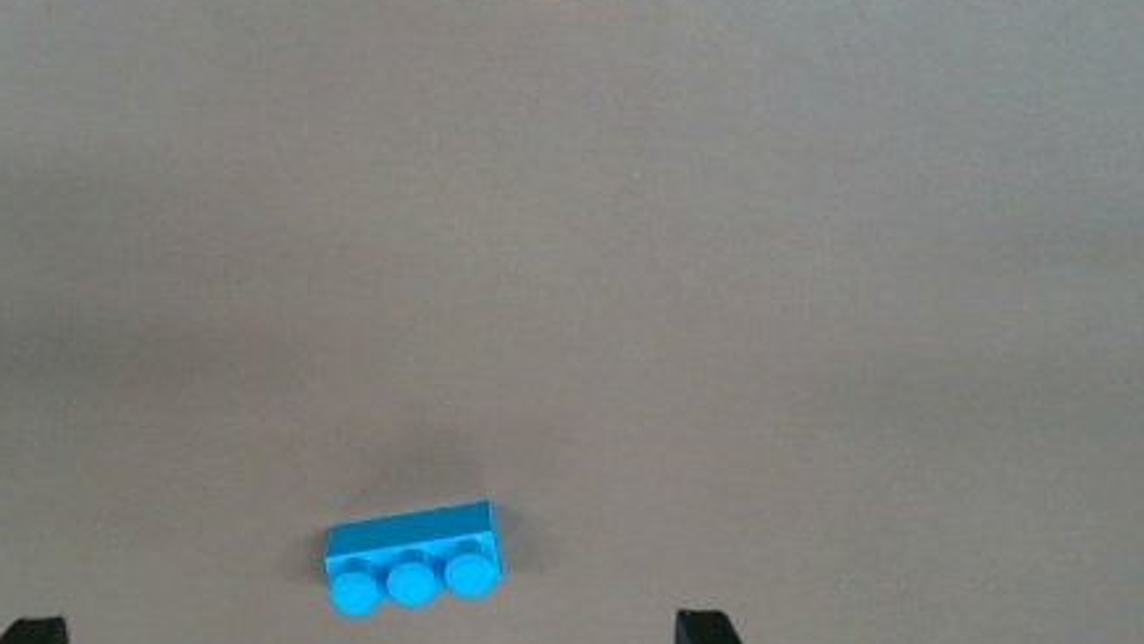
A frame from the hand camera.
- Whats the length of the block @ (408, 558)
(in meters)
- 0.095 m.
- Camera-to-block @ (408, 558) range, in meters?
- 0.556 m.
